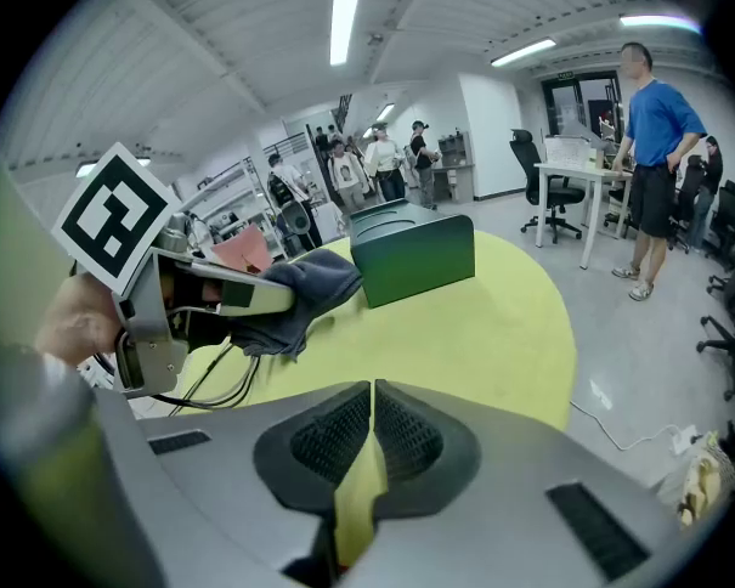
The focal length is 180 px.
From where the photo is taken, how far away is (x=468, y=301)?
0.190 meters

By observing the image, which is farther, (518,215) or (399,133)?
(399,133)

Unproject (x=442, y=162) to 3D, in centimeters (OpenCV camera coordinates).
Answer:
(163.7, -289.9, 333.8)

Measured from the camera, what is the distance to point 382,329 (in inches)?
7.88

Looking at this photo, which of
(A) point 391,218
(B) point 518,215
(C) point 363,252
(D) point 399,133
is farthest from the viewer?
(D) point 399,133

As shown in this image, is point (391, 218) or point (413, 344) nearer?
point (413, 344)

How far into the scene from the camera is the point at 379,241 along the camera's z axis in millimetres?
191

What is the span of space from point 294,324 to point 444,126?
180.59 inches

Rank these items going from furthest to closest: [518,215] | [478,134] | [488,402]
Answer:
[478,134] → [518,215] → [488,402]

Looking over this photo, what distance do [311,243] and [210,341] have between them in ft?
9.170

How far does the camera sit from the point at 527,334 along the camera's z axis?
0.425ft

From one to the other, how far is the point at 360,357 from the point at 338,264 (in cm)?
10.0

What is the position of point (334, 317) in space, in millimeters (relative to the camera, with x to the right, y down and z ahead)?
(-44, 32, 244)

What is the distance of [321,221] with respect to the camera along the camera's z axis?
2.942 m

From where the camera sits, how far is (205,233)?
2.337m

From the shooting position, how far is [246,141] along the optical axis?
8.356 feet

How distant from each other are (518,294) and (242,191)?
4299mm

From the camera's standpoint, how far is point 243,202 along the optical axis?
9.664 feet

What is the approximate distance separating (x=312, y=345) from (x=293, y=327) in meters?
0.039

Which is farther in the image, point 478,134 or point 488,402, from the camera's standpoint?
point 478,134

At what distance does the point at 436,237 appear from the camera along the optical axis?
194 mm

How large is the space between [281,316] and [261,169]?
416.1 centimetres

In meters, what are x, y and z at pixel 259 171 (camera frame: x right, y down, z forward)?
(-2.129, -2.380, 2.918)
